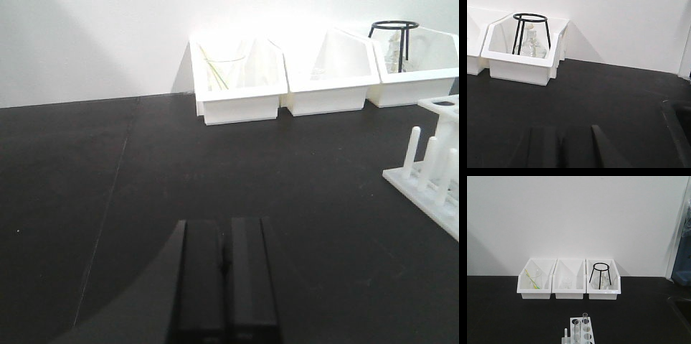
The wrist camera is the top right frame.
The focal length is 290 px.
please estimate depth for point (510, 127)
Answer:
Approx. 47.8 cm
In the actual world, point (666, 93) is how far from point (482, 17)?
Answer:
Approx. 52.8 cm
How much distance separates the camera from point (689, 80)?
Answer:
Approx. 78.6 cm
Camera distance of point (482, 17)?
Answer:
Approx. 81.0 cm
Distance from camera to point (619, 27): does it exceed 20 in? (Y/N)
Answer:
Y
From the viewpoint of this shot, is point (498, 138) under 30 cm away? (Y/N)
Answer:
N
